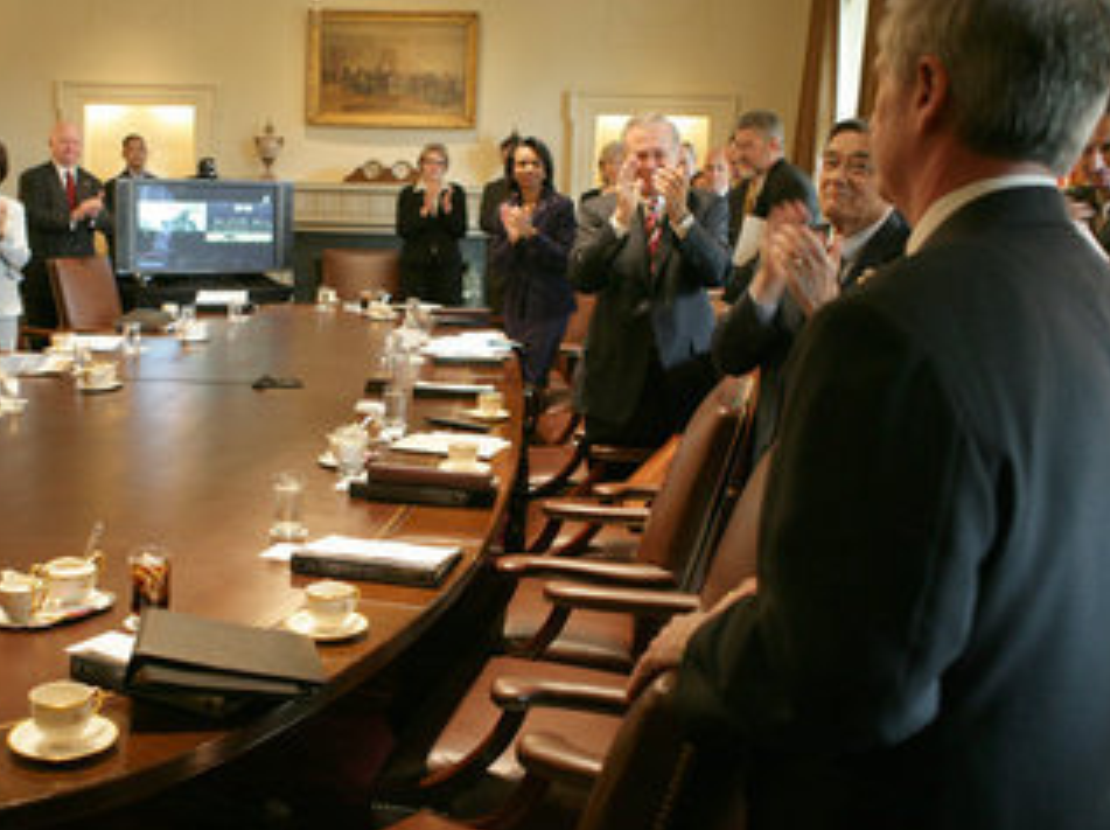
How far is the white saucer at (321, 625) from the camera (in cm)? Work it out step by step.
Opposite edges: (283, 625), (369, 628)
Real span ≈ 12.5 cm
Span in the image = √((369 - 283)² + (628 - 625)²) = 86 px
Focal length ≈ 1140 px
Distance from the camera = focal length · real span / span in the image = 1140 · 12.5 / 86 = 165.7 cm
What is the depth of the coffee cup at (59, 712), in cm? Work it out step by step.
Opposite edges: (28, 712), (98, 712)
Real span ≈ 8.0 cm
Span in the image = 98 - 28 = 70 px
Distance from the camera = focal length · real span / span in the image = 1140 · 8.0 / 70 = 130.3 cm
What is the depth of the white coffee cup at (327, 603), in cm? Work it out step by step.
Opposite edges: (303, 606), (358, 606)
Real span ≈ 8.0 cm
Span in the image = 358 - 303 = 55 px
Distance from the camera = focal length · real span / span in the image = 1140 · 8.0 / 55 = 165.8 cm
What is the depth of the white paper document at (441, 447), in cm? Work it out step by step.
Opposite edges: (396, 441), (504, 449)
Real span ≈ 27.0 cm
Span in the image = √((504 - 396)² + (449 - 441)²) = 108 px
Distance from the camera = focal length · real span / span in the image = 1140 · 27.0 / 108 = 285.0 cm
